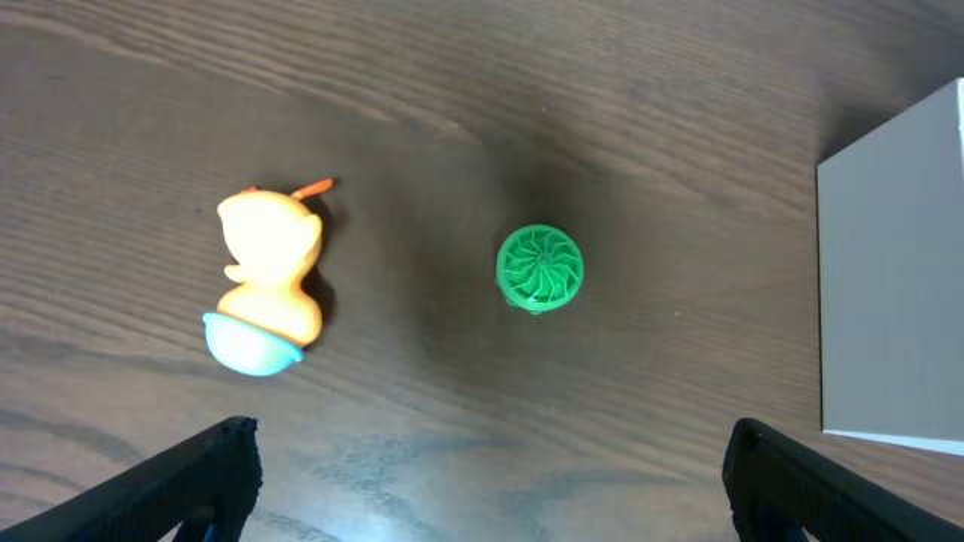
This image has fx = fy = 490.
What is the depth gap between the gripper fingertips and the yellow duck toy located at x=262, y=325, along the approach direction only? Answer in cm.
Around 14.2 cm
distance left right from fingers to the green round toy located at x=539, y=256? Answer in cm.
3.2 cm to the right
The yellow duck toy located at x=262, y=325 is on the left or the right of the end effector?
Left
